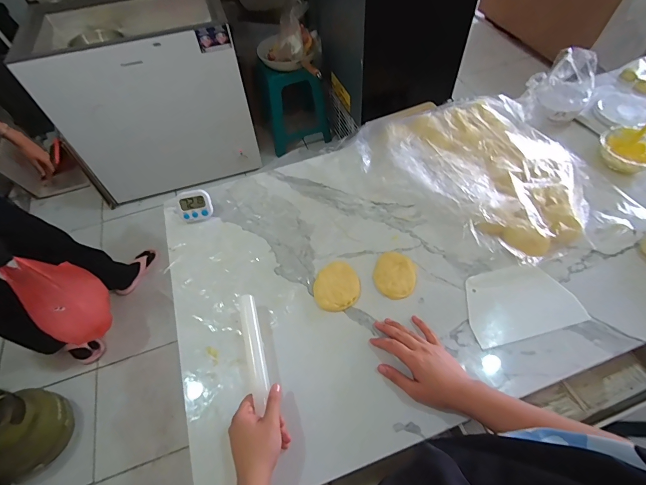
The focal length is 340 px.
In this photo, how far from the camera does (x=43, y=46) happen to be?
4.201 ft

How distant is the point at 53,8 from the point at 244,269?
5.666 feet

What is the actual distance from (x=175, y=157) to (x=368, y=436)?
1563mm

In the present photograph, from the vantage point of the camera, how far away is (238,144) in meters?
1.696

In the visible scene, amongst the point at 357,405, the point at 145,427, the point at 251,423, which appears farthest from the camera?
the point at 145,427

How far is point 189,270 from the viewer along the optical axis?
24.66 inches

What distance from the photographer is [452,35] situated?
137.2 cm

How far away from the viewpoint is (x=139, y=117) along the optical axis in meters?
1.474

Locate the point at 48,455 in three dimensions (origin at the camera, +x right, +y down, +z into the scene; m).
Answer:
(-0.886, 0.686, 1.094)

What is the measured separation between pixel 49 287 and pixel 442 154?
46.47 inches

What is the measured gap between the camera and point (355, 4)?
1.222 m

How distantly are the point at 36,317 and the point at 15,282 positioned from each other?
13.2 cm

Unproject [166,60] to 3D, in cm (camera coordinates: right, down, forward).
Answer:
(-61.5, -71.5, 133.2)

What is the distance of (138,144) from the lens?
155.0 cm

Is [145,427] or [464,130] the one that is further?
[145,427]

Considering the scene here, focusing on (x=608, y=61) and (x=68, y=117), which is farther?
(x=608, y=61)

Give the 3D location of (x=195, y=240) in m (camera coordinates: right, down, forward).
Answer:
(-0.253, -0.003, 0.673)

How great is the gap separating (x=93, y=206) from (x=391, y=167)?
67.76 inches

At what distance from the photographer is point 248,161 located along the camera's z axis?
1.776 metres

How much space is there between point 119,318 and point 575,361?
151.5cm

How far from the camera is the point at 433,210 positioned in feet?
2.027

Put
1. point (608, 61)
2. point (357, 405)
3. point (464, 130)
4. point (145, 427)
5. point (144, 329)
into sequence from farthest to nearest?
1. point (608, 61)
2. point (144, 329)
3. point (145, 427)
4. point (464, 130)
5. point (357, 405)
